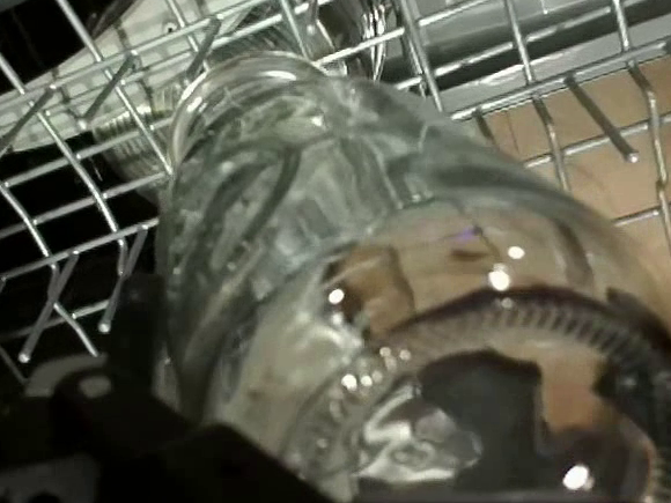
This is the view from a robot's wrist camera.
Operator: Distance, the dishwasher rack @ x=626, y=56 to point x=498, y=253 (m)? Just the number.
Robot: 0.277
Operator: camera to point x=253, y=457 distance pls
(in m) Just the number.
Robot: 0.096
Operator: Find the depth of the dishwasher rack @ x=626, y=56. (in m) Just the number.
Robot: 0.381
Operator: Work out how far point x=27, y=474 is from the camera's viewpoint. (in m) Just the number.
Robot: 0.108
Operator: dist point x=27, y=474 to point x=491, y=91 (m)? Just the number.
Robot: 0.340
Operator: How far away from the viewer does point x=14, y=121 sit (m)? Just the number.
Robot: 0.397
